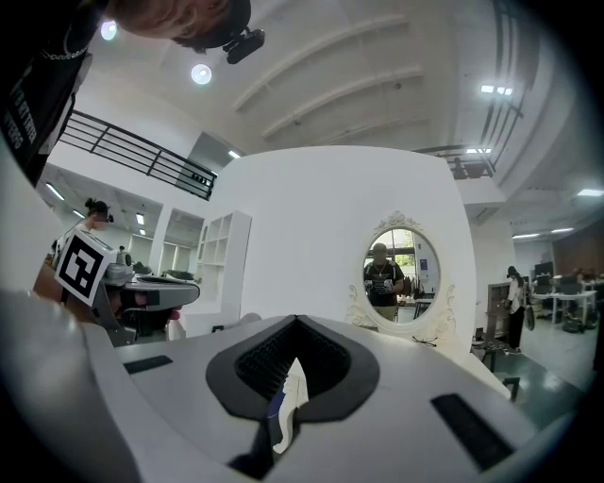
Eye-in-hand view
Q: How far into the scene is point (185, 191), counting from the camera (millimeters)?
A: I'd say 2493 millimeters.
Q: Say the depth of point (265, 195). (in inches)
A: About 62.9 inches.
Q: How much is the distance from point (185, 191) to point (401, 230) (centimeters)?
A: Estimated: 371.2 centimeters.
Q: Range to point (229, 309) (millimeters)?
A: 1330 millimeters, roughly.
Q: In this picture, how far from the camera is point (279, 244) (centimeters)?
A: Roughly 129.1 centimeters from the viewpoint.
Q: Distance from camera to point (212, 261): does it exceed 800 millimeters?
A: yes
